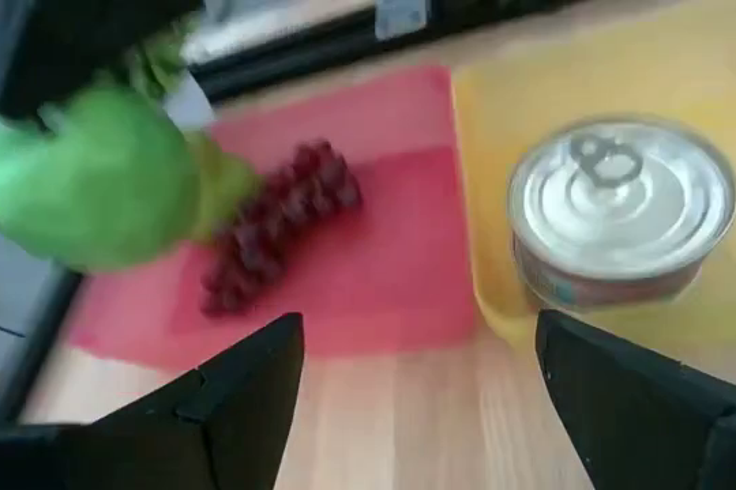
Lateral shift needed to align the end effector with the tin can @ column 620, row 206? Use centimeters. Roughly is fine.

Right by 9 centimeters.

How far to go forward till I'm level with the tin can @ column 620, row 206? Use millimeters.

84 millimeters.

